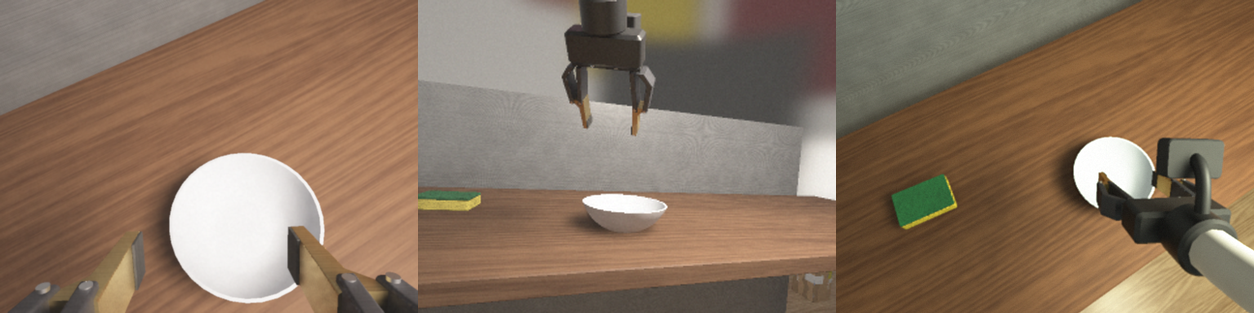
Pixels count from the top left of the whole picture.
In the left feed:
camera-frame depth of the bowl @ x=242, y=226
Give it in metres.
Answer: 0.339 m
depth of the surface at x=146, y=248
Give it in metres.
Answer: 0.341 m
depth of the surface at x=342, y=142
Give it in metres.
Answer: 0.392 m
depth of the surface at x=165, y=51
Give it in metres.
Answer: 0.551 m
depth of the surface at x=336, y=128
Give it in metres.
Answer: 0.405 m
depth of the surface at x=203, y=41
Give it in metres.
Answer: 0.555 m
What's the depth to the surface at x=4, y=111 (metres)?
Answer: 0.597 m
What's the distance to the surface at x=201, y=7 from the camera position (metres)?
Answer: 0.651 m
